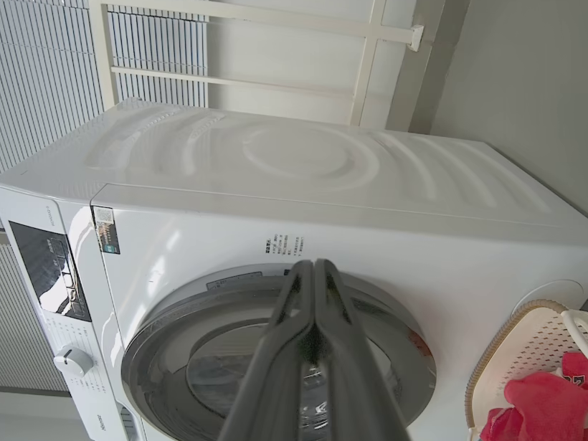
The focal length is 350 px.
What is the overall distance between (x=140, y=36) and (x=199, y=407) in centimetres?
119.0

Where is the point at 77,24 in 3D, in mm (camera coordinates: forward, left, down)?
(1305, 778, -707)

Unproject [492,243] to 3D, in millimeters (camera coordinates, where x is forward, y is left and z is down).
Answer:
(446, -256, 30)

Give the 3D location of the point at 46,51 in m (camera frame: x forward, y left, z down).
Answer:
(1.335, 0.913, -0.622)

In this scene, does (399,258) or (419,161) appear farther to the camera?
(419,161)

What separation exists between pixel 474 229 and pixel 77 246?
51.8 cm

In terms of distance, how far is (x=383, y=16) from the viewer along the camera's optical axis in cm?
119.9

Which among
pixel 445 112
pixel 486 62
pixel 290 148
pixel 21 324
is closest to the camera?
pixel 290 148

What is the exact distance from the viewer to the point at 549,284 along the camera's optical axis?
1.564 feet

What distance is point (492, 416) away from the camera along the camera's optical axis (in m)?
0.462

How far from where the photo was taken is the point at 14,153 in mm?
1503

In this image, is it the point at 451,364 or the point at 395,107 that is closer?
the point at 451,364

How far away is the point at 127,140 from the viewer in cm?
62.0

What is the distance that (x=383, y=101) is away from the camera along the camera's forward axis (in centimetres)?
136.3

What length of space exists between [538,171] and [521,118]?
13.7 cm

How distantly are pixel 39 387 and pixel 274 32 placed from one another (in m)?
2.319

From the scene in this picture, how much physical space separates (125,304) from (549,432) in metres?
0.581

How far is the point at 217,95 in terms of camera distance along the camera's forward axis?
1341mm

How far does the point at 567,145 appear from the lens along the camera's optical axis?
60.9 cm

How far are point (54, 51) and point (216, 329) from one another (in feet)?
4.507

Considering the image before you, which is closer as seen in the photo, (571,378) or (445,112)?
(571,378)

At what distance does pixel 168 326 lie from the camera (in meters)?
0.465

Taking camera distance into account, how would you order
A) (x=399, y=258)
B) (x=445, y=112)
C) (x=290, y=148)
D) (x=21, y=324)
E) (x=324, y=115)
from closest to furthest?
(x=399, y=258) → (x=290, y=148) → (x=445, y=112) → (x=324, y=115) → (x=21, y=324)
